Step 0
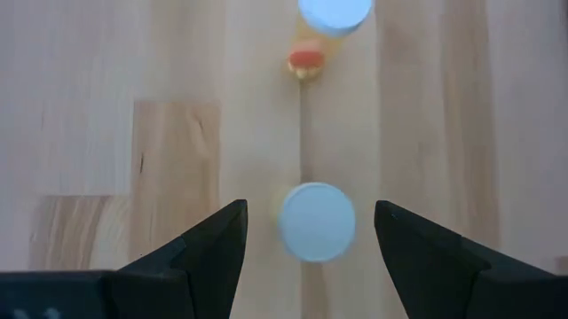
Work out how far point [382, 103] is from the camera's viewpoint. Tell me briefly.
Maybe 163 millimetres.

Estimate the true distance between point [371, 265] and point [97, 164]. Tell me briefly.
They're about 148 millimetres apart.

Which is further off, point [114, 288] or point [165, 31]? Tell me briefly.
I think point [165, 31].

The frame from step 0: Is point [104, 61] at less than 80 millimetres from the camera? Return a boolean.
False

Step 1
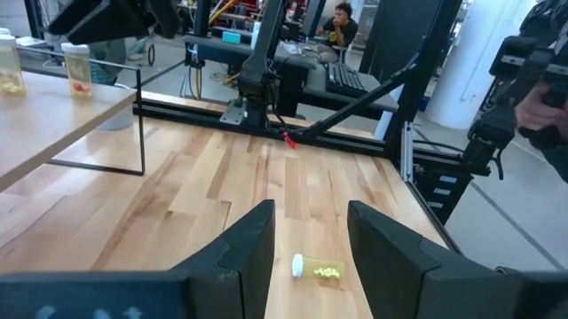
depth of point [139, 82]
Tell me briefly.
407 millimetres.

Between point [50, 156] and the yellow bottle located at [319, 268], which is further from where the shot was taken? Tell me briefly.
Probably the yellow bottle located at [319, 268].

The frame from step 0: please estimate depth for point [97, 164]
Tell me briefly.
Close to 136 millimetres.

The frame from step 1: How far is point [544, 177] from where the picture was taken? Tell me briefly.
I'd say 3103 millimetres.

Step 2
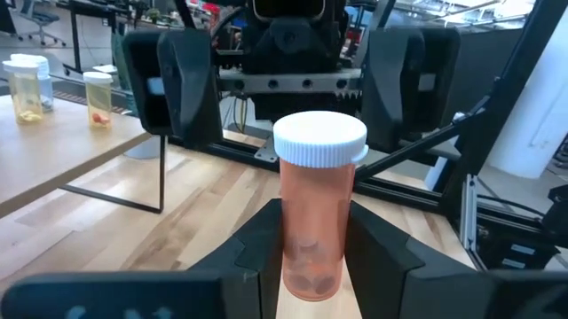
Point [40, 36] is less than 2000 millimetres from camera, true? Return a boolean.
False

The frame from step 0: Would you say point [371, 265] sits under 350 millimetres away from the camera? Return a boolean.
True

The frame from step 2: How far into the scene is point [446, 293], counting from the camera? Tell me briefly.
Somewhere near 45 millimetres.

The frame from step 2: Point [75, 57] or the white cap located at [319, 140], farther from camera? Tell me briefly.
Point [75, 57] is further.

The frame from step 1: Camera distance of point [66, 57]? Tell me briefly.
About 334 millimetres from the camera.

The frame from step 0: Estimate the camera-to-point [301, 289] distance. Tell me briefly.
Close to 148 millimetres.

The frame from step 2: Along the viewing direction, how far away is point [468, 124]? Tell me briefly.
Point [468, 124] sits about 548 millimetres away.

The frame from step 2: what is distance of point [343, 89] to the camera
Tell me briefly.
The depth is 169 millimetres.

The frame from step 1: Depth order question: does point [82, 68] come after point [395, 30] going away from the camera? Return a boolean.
False

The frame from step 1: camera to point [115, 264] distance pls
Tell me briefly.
It's 323 millimetres away.

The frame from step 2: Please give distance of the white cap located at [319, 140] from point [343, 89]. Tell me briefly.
Best guess: 110 millimetres.

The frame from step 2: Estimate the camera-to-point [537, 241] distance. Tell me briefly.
About 586 millimetres.

